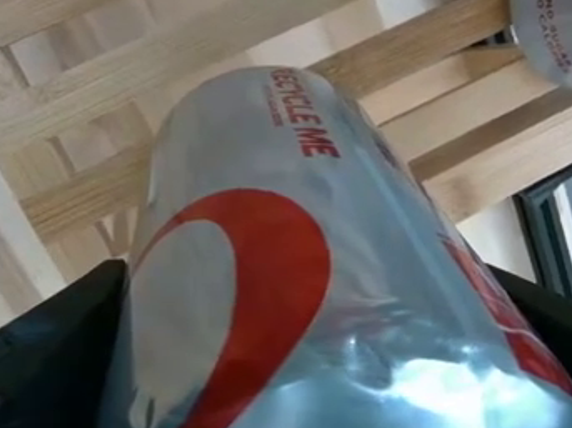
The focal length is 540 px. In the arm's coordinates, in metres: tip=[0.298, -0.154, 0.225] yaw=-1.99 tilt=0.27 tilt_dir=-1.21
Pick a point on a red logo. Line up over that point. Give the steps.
Red logo: at (284, 237)
Spot straight below the gripper: (316, 290)
Offset right in the picture ≈ -0.014 m
Offset up in the picture ≈ 0.018 m
Picture right, in the arm's axes = (cos(yaw), sin(yaw)) = (cos(-1.99), sin(-1.99)) = (-0.407, -0.913)
Picture up, in the arm's axes = (-sin(yaw), cos(yaw)) = (0.913, -0.407)
Move = offset right × picture right + offset up × picture up = -0.014 × (-0.407, -0.913) + 0.018 × (0.913, -0.407) = (0.022, 0.005) m
Target = tip + move = (0.298, -0.154) + (0.022, 0.005) = (0.320, -0.149) m
Length of the move = √(0.022² + 0.005²) = 0.023 m
Lined up before moving (within 0.02 m)? 0.023 ≥ 0.02, so no
